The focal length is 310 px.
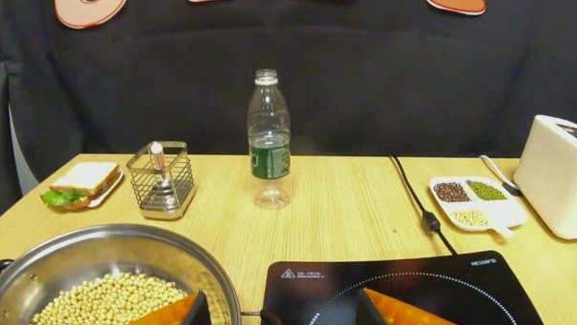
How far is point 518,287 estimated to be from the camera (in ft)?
0.753

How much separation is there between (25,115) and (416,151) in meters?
1.021

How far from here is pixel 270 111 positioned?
16.68 inches

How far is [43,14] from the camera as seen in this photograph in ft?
1.683

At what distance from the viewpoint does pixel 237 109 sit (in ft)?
2.265

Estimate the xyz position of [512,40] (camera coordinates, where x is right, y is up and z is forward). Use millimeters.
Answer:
(565, 347, 553)

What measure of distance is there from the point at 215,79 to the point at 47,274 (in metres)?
0.554

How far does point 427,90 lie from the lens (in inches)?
25.44

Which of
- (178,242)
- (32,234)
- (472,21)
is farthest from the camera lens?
(472,21)

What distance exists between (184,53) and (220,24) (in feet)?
0.366

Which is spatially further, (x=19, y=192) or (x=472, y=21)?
(x=19, y=192)

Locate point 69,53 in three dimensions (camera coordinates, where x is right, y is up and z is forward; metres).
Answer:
(-0.563, 0.323, 0.593)

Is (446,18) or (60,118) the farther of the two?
(60,118)

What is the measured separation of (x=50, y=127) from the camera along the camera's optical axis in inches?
24.52

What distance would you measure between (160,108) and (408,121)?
0.597 meters

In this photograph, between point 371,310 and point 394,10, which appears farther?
point 394,10

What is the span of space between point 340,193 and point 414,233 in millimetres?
158

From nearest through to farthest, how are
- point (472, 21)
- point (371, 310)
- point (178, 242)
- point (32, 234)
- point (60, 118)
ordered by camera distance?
point (371, 310), point (178, 242), point (32, 234), point (472, 21), point (60, 118)

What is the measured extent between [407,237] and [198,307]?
0.353m

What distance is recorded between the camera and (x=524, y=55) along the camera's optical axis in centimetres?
56.6

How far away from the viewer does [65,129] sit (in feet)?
2.155

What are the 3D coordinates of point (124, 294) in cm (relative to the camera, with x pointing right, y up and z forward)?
(-18.0, -16.4, 27.3)

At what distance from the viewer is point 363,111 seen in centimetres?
68.2
